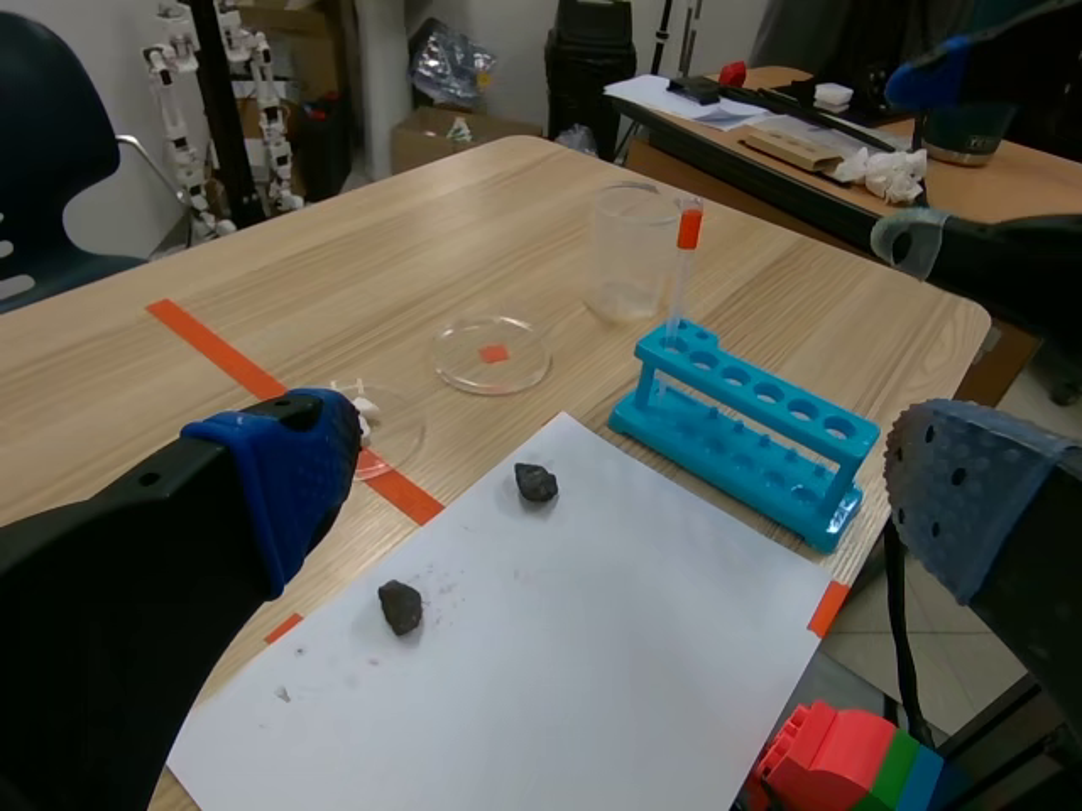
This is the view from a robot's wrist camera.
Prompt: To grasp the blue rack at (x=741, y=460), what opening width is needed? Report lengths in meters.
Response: 0.076 m

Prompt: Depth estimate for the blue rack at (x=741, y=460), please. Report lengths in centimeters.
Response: The camera is 42.8 cm from the blue rack at (x=741, y=460).

